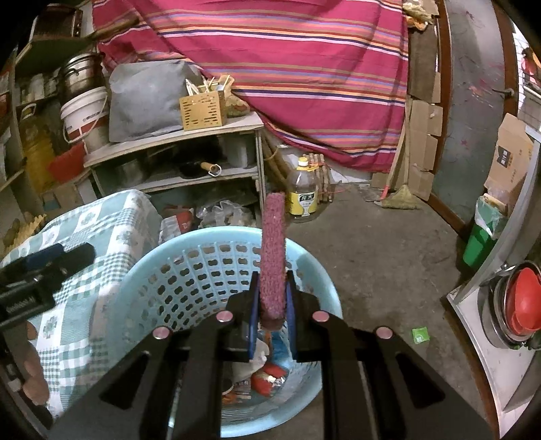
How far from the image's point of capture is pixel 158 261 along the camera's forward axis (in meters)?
0.241

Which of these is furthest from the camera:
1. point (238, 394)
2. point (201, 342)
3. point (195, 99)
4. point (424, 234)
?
point (424, 234)

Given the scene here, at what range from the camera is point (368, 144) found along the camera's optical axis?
3.717ft

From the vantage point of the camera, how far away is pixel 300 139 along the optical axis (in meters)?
1.098

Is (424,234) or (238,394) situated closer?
(238,394)

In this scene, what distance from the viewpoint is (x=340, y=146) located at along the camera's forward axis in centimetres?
111.8

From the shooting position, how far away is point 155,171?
2.876ft

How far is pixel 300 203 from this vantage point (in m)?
1.031

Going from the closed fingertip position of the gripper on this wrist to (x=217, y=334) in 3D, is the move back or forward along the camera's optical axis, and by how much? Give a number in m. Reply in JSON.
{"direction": "back", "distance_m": 0.063}

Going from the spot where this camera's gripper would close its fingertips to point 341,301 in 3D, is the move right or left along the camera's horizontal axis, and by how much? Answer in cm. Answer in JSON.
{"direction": "right", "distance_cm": 26.5}

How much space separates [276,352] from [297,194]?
2.581 ft

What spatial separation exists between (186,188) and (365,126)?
3.501 ft

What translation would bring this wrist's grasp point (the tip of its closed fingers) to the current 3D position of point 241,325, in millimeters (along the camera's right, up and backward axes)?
(-13, -4, 54)

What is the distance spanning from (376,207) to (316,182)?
1.562 ft

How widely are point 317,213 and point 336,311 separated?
1020mm

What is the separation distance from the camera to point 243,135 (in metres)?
0.724

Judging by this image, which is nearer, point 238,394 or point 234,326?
point 234,326

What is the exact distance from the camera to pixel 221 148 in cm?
83.1

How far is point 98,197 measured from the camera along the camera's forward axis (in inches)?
27.26

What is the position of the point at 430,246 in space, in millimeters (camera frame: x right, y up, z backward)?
(879, -132, -894)

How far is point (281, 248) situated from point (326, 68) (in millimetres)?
1102

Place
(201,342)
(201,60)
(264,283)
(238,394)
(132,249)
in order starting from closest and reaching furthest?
(201,342) → (264,283) → (238,394) → (132,249) → (201,60)

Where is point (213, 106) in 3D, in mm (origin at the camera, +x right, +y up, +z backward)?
(-197, 396, -616)

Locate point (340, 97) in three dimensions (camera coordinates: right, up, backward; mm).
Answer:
(371, 669, -931)

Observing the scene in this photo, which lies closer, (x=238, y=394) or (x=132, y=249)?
(x=238, y=394)

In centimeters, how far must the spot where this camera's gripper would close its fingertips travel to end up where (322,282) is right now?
9.8

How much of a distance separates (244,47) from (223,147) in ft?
1.695
